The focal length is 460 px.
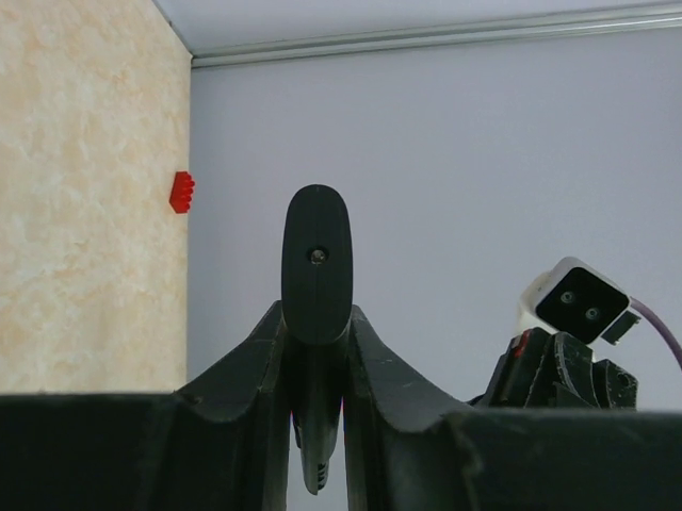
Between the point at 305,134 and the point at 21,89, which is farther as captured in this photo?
the point at 305,134

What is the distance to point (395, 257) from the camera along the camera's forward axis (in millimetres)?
823

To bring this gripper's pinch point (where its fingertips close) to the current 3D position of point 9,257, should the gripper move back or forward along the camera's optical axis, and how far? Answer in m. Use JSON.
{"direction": "forward", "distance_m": 0.239}

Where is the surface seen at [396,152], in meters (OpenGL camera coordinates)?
(0.101, 0.188, -0.848)

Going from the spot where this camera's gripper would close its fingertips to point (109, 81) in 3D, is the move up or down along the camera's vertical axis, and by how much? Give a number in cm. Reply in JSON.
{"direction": "up", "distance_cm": 23.8}

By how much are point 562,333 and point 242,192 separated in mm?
688

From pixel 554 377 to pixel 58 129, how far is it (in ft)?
1.635

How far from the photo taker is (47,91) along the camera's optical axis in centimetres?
44.4

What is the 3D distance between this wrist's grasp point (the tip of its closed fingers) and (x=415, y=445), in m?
0.102

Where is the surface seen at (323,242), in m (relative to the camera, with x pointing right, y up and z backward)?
(-0.004, 0.003, -0.099)

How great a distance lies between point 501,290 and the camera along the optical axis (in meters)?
0.802

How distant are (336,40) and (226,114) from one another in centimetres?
25.0

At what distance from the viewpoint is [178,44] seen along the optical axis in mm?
775

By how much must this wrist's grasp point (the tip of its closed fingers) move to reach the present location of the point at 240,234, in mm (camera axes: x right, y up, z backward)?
(-180, 58, -700)

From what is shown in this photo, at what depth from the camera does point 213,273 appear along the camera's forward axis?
2.742 ft

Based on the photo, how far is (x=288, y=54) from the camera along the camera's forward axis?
2.869 feet

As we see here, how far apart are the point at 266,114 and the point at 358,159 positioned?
19.9cm

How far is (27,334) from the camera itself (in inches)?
15.97

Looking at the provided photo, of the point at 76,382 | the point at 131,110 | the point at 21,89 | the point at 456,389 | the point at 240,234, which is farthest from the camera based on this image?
the point at 240,234

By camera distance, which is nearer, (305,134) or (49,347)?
(49,347)

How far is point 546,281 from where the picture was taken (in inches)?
11.81

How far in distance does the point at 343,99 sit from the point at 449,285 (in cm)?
39.6

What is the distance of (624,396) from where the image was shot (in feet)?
0.848

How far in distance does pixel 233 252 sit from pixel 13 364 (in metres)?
0.477

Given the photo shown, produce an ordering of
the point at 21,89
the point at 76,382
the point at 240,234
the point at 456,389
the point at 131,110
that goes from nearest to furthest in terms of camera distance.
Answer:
the point at 21,89, the point at 76,382, the point at 131,110, the point at 456,389, the point at 240,234

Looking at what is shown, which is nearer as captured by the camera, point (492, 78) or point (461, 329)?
point (461, 329)

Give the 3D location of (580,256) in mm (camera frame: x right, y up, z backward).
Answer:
(404, -1, -800)
